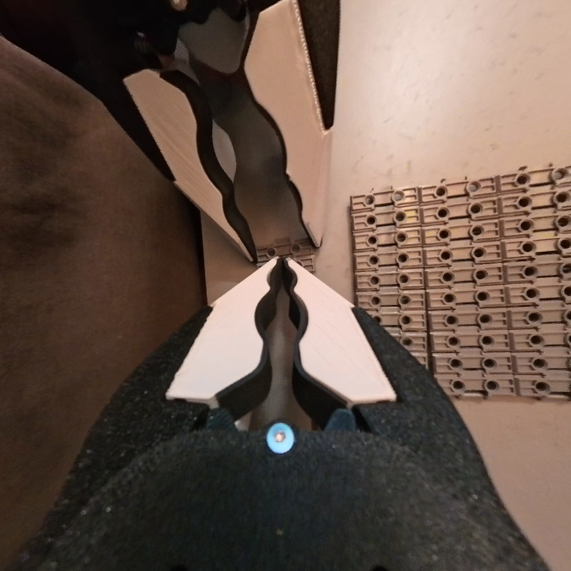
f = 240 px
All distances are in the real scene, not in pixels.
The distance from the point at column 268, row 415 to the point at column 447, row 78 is 0.238 meters.
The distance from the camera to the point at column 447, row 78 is 0.141 meters.
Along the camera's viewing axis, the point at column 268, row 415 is 0.165 meters out.
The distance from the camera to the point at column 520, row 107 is 0.133 meters.
